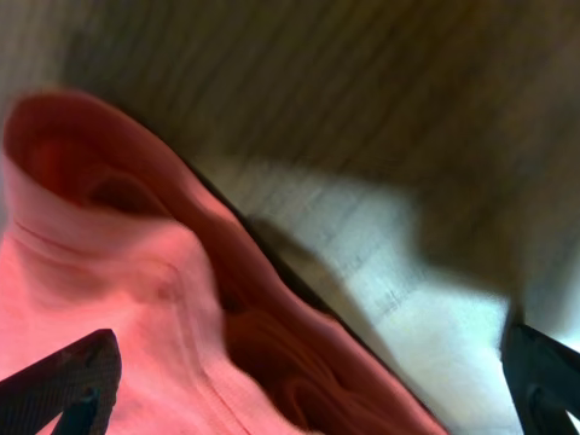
How far are the gripper fingertips from the red cloth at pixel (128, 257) (mm)? Leave out the unit. 55
